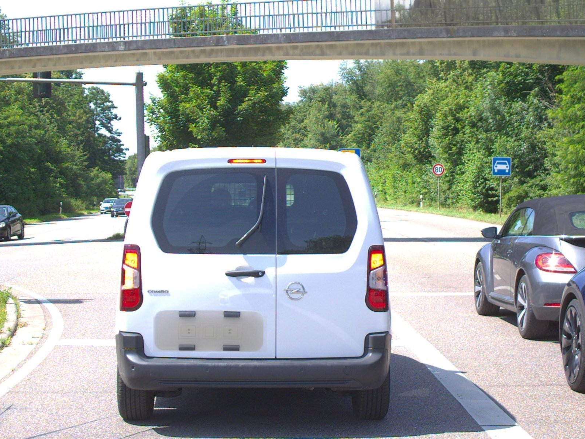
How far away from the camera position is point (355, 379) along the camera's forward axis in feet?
25.0

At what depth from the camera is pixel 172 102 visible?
4944cm

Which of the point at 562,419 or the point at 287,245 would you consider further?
the point at 562,419

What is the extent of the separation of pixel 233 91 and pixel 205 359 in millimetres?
41042

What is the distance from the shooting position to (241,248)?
25.2 feet

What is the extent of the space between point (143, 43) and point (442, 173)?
1534 inches

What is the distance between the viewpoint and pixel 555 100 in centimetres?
6049

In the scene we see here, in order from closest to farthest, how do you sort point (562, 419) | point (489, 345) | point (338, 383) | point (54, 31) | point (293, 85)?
1. point (338, 383)
2. point (562, 419)
3. point (489, 345)
4. point (54, 31)
5. point (293, 85)

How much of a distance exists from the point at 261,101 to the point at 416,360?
1464 inches

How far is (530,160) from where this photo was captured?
57997 millimetres

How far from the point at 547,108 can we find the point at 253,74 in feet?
52.4

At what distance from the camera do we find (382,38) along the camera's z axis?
122 ft

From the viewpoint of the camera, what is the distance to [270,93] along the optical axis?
48.1 metres

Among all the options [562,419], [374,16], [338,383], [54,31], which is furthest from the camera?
[54,31]

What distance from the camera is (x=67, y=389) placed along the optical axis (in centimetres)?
964

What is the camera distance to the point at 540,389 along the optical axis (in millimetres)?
9853

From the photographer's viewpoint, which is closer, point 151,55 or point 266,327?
point 266,327

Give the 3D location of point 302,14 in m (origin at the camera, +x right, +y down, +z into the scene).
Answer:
(0.29, -6.16, 37.91)

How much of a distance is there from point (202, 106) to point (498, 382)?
3843 centimetres

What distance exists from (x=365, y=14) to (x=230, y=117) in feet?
42.7

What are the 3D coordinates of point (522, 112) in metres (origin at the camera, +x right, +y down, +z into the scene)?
(10.96, -5.04, 59.77)

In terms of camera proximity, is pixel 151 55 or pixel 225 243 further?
pixel 151 55

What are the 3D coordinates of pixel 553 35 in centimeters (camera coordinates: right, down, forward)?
(744, -520, 3576)
